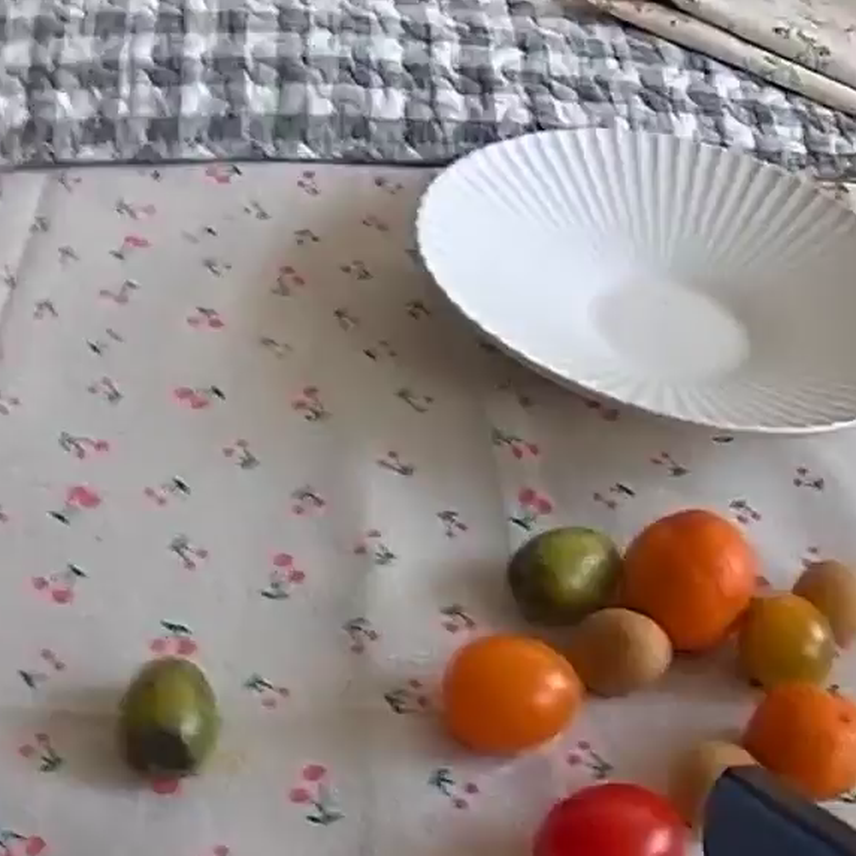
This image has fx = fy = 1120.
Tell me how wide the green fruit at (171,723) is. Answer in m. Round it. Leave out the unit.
0.03
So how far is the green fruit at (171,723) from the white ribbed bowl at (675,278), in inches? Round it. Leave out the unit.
12
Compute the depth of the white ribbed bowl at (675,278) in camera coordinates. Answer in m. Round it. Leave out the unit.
0.47
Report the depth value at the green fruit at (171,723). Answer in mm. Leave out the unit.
288
